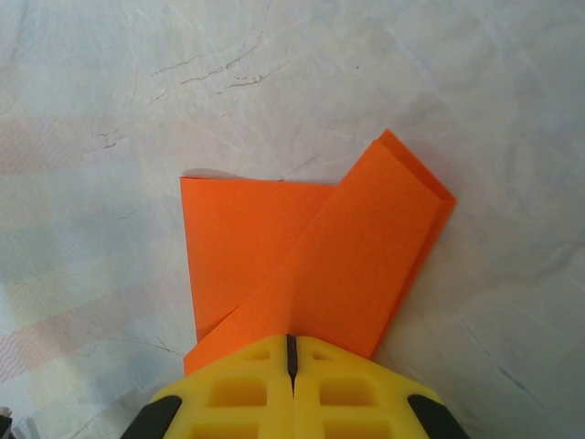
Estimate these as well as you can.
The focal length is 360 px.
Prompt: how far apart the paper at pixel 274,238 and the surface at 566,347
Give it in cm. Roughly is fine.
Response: 6 cm

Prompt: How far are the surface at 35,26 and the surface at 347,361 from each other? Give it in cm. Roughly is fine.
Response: 18 cm

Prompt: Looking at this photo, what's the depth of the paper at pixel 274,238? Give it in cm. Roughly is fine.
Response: 9 cm

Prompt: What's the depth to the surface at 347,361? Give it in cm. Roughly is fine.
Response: 7 cm

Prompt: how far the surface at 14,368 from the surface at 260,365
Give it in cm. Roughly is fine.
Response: 37 cm

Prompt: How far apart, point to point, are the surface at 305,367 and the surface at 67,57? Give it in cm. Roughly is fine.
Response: 14 cm

